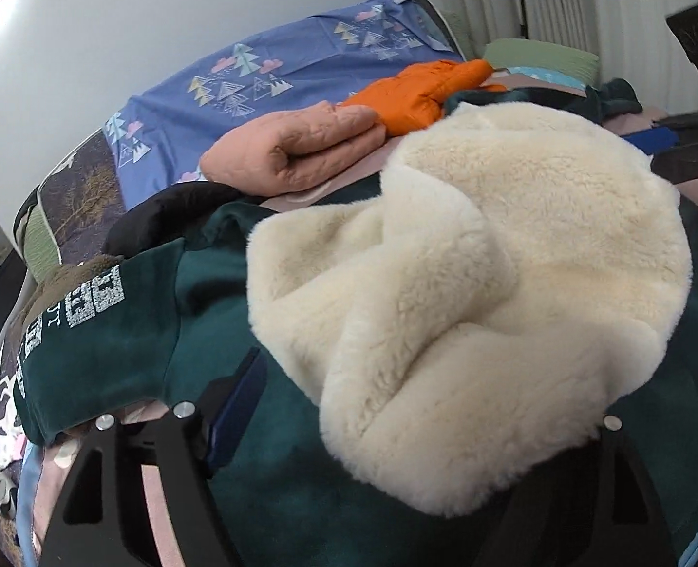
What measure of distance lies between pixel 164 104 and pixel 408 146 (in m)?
1.12

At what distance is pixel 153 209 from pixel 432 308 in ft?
1.17

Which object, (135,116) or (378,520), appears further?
(135,116)

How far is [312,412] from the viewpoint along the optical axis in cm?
16.4

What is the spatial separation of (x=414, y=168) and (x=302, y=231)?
0.09 meters

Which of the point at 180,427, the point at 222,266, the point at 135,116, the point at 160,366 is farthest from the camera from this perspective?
the point at 135,116

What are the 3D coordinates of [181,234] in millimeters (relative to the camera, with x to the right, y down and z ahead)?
(-212, -60, 335)

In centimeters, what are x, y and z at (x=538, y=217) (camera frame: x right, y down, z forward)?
(8.2, -2.8, 10.9)

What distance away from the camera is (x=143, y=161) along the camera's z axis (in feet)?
2.65

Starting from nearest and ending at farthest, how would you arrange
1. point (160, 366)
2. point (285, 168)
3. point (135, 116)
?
1. point (160, 366)
2. point (285, 168)
3. point (135, 116)

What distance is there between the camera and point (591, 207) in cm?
9.3

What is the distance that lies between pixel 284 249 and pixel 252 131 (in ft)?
0.93

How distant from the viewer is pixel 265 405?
175 mm

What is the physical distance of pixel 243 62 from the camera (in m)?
0.82

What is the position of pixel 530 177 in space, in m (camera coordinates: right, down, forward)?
(0.079, -0.046, 0.108)

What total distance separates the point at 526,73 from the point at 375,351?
109.1 centimetres

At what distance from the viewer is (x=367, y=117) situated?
388 millimetres

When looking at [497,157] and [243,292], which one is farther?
[243,292]

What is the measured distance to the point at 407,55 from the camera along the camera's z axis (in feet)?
3.00

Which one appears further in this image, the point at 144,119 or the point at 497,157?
the point at 144,119

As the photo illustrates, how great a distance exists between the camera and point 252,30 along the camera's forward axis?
0.82 metres

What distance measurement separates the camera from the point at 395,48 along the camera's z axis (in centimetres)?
90.2

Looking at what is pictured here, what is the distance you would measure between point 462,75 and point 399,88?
113 mm
